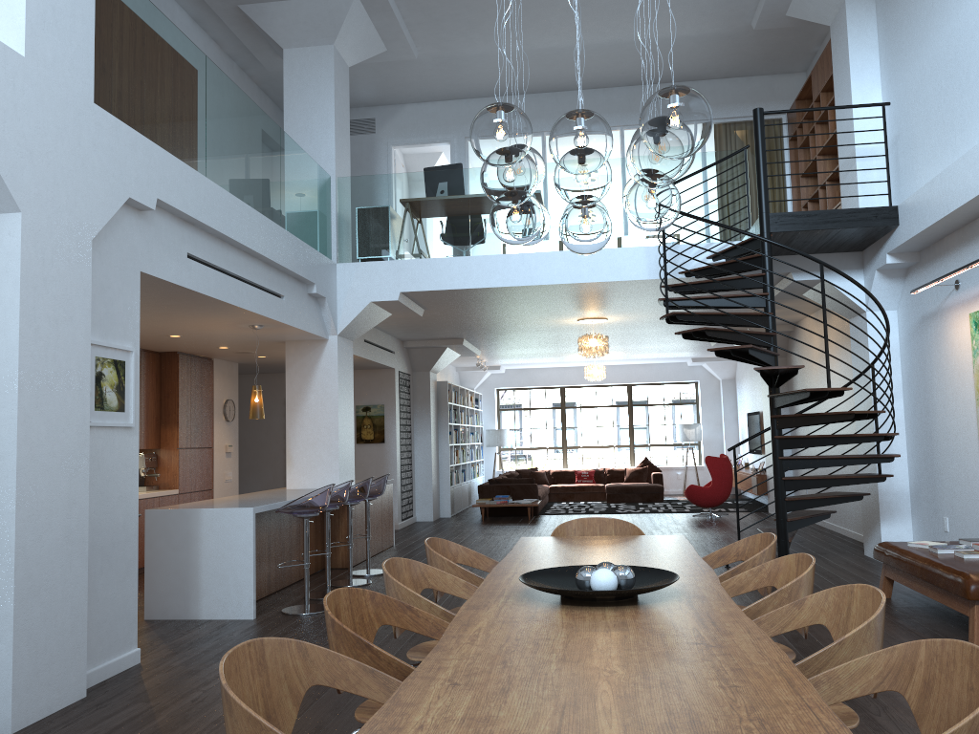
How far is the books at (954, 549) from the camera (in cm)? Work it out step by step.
Edge pixels: (930, 550), (974, 548)
Physical size ≈ 31.4 cm
Size in pixels = √((974 - 930)² + (550 - 548)²) = 44 px
Focal length ≈ 850 px
Depth = focal length · physical size / size in pixels = 850 · 31.4 / 44 = 606.6 cm
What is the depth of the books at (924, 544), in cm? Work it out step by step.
Edge pixels: (907, 543), (947, 546)
Physical size ≈ 29.6 cm
Size in pixels = √((947 - 907)² + (546 - 543)²) = 40 px
Depth = focal length · physical size / size in pixels = 850 · 29.6 / 40 = 629.0 cm
